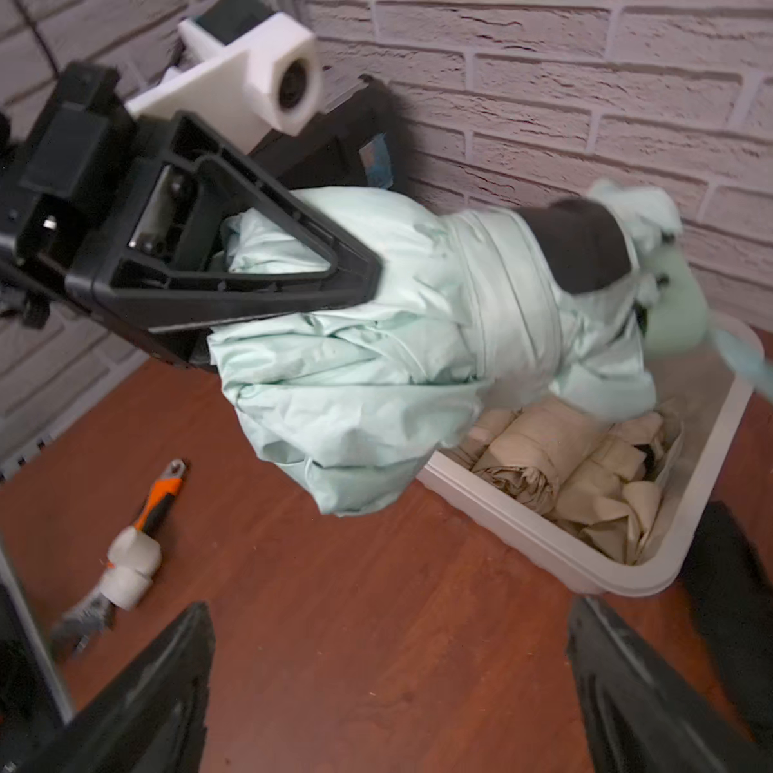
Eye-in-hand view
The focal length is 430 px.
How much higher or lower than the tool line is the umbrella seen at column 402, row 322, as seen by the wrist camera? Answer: up 3.5 cm
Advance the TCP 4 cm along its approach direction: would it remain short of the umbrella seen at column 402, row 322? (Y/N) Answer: Y
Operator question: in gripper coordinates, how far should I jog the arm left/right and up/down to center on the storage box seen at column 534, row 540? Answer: right 8.4 cm; down 11.4 cm
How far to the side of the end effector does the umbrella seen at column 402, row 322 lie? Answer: right 0.1 cm
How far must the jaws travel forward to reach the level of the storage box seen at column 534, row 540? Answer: 13.6 cm
